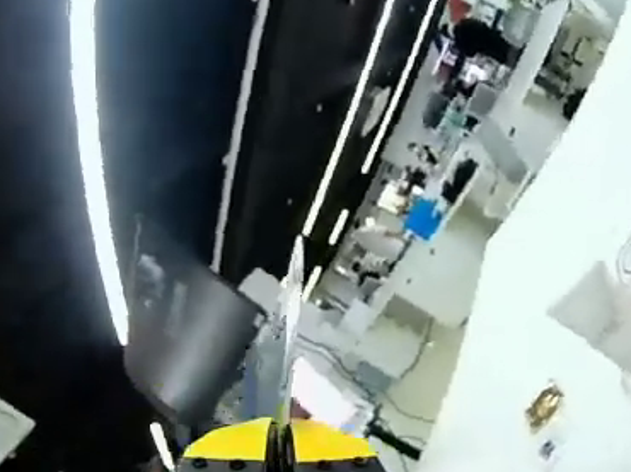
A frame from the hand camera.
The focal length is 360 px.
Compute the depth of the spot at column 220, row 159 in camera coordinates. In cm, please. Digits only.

322

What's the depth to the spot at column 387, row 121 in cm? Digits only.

587

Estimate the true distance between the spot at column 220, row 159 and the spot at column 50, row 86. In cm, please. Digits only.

189

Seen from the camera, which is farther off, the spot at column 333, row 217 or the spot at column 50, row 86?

spot at column 333, row 217

